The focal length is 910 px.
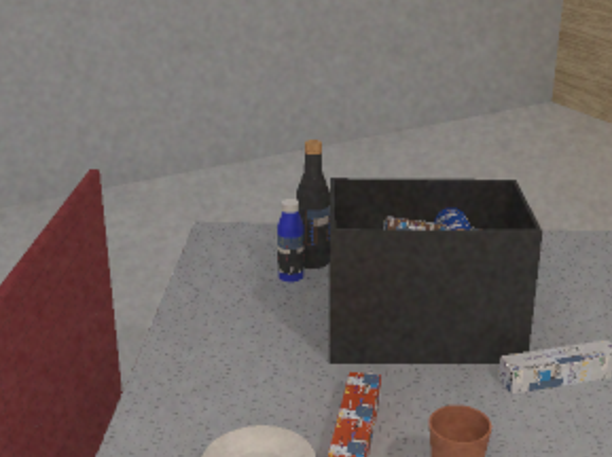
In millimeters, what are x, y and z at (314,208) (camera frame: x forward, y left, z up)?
(1599, -16, 35)

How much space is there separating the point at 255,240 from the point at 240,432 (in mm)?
619

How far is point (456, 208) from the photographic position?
146.9 centimetres

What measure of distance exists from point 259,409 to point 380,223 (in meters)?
0.384

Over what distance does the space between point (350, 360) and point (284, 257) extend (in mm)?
285

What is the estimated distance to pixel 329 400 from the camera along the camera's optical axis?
4.209ft

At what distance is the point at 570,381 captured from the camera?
1.308 m

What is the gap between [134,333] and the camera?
2.744m

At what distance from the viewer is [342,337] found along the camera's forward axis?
1349mm

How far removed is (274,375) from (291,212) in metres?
0.325

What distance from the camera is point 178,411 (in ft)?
4.152

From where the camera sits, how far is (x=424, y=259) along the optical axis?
1293mm

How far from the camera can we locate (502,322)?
1334mm

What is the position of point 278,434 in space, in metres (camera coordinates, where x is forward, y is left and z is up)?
(1.189, 0.035, -0.268)
